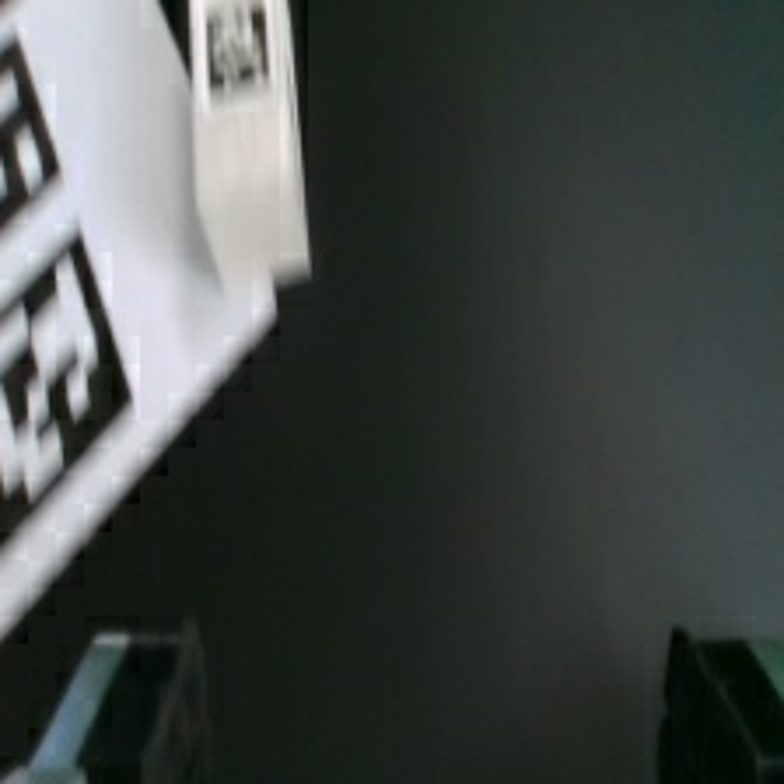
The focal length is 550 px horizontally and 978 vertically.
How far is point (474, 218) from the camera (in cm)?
20.3
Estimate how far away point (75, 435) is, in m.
0.185
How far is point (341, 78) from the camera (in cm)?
21.9
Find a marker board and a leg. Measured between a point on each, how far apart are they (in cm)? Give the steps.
Marker board: at (71, 334), depth ≈ 19.4 cm
Leg: at (246, 141), depth ≈ 17.6 cm
Gap in the image plane ≈ 7.4 cm
Depth gap = 19.4 − 17.6 = 1.8 cm
Total distance = √(gap in the image plane² + depth gap²) = √(7.4² + 1.8²) = 7.6 cm
